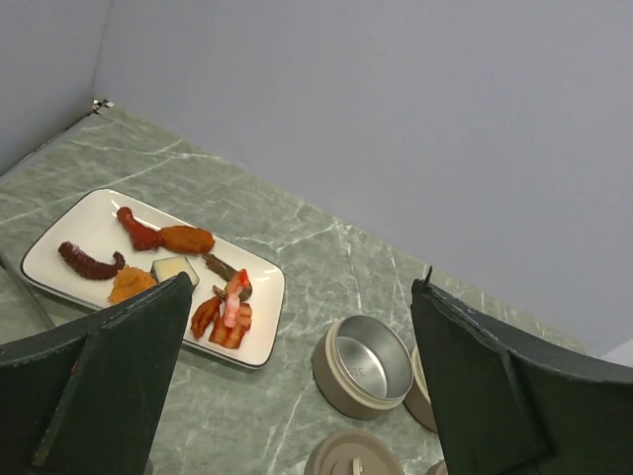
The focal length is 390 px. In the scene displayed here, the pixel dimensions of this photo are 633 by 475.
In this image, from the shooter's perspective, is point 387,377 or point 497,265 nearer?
point 387,377

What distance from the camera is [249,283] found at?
0.48 metres

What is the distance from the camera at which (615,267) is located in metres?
0.76

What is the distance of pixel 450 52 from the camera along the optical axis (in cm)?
54.6

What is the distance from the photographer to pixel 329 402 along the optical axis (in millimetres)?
437

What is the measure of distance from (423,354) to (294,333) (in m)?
0.36

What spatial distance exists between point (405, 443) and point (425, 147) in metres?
0.44

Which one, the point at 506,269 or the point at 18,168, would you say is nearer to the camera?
the point at 18,168

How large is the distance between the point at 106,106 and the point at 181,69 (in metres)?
0.13

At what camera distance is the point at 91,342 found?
8.4 cm

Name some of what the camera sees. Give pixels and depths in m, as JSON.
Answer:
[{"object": "food", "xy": [158, 265], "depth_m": 0.410}, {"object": "tin", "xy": [365, 365], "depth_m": 0.490}]

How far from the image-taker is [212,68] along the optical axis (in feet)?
1.91

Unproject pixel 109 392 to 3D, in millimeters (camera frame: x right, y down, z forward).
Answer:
(-49, 36, 91)

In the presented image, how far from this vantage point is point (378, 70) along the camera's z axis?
22.39 inches

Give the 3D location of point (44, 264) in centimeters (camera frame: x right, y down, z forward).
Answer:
(-25.0, 2.3, 35.3)

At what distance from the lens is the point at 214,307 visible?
41.4 cm

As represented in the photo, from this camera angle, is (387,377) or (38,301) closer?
(38,301)

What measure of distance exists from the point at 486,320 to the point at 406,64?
1.787ft
